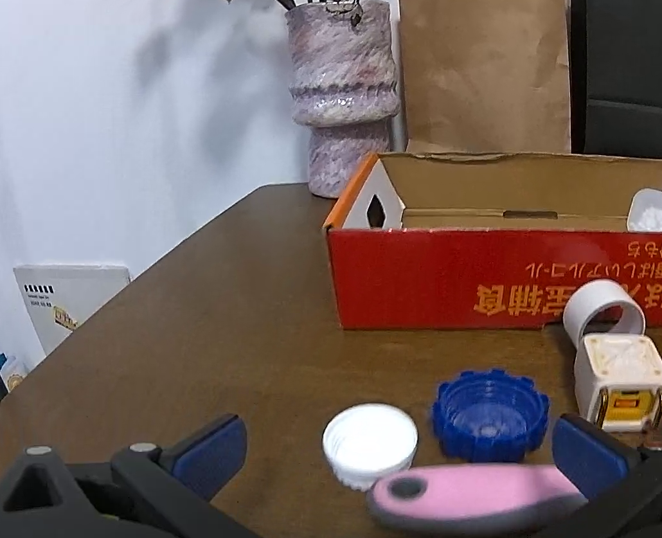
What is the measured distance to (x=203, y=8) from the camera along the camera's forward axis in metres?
0.650

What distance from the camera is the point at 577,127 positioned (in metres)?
0.500

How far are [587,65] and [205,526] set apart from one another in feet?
1.776

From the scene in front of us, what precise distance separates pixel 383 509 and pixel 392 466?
0.074 ft

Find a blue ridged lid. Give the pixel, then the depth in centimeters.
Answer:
(490, 414), 20.5 centimeters

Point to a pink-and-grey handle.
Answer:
(468, 498)

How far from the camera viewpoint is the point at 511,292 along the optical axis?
10.89 inches

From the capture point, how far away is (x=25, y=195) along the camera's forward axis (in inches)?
36.38

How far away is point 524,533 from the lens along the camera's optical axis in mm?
155

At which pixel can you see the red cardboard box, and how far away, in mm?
[532, 283], 271 mm

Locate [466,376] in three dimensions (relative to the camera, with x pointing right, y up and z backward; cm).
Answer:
(6.5, -5.2, -22.2)

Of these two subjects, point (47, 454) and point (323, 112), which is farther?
point (323, 112)

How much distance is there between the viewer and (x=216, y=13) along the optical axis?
0.648 meters

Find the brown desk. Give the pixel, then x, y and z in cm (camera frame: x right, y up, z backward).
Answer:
[198, 283], at (-11.8, -1.1, -41.4)

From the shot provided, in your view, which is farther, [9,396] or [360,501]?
[9,396]

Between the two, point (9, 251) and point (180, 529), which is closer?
point (180, 529)

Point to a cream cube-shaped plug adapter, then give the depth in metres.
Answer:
(620, 379), 0.185 metres

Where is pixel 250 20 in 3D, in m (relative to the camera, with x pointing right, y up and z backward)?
(-0.130, 0.367, -0.639)

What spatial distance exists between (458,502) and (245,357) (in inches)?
6.99

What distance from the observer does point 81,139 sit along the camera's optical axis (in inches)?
32.07

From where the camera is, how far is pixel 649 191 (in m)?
0.310

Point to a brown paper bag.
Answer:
(484, 64)

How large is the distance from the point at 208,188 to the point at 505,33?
20.23 inches
